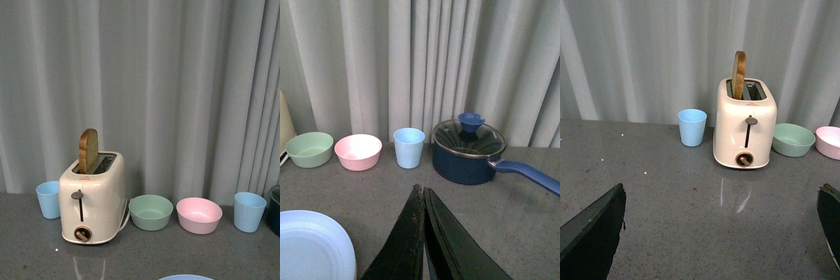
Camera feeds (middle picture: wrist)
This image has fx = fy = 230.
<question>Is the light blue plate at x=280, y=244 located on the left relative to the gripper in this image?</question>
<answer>Yes</answer>
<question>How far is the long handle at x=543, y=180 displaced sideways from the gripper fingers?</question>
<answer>Right by 24.8 centimeters</answer>
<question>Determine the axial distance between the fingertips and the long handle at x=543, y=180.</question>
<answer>~24.3 centimeters</answer>
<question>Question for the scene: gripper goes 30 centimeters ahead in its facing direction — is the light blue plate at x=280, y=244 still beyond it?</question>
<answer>No</answer>
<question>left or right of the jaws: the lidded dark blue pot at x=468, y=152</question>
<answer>Right</answer>
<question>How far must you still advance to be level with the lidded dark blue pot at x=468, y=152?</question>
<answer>~34.1 centimeters</answer>
